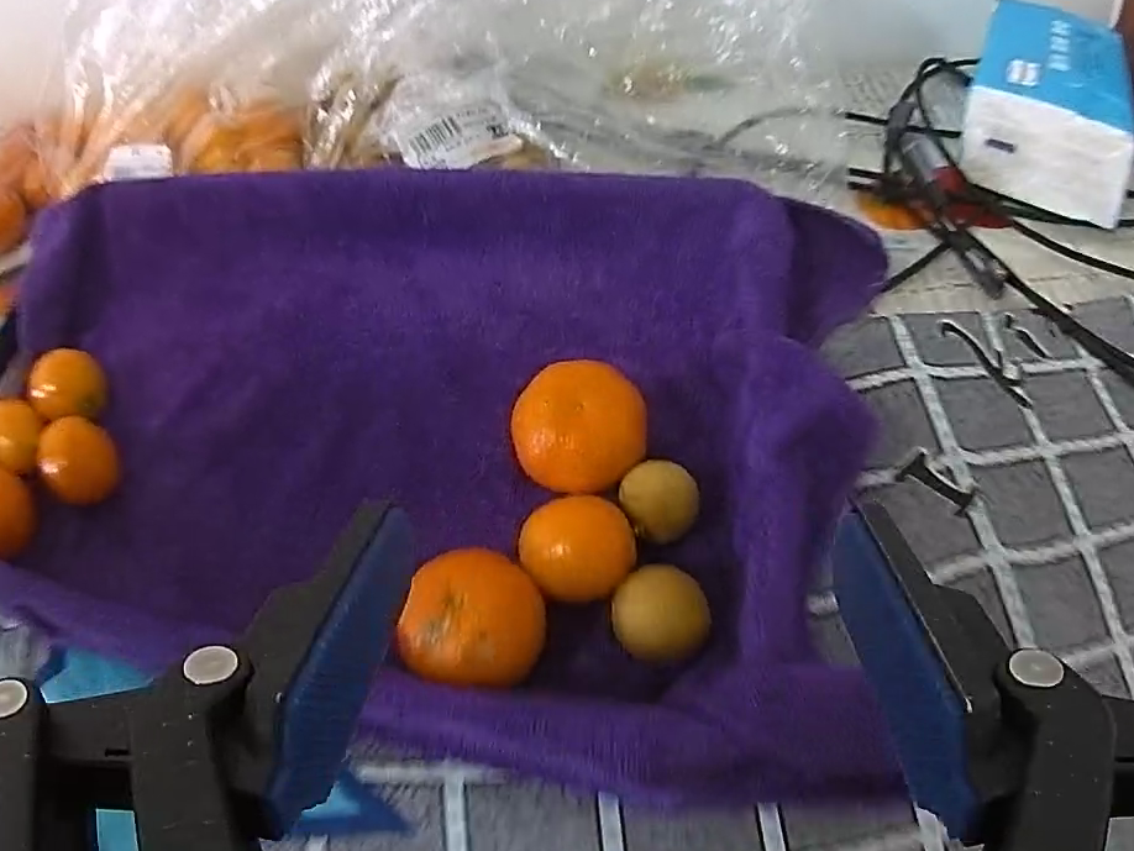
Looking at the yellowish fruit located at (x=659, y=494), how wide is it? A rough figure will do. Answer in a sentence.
The real-world width of the yellowish fruit located at (x=659, y=494) is close to 2 cm.
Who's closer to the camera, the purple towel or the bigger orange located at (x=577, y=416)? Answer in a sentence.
Of the purple towel and the bigger orange located at (x=577, y=416), the one in front from the camera's view is the bigger orange.
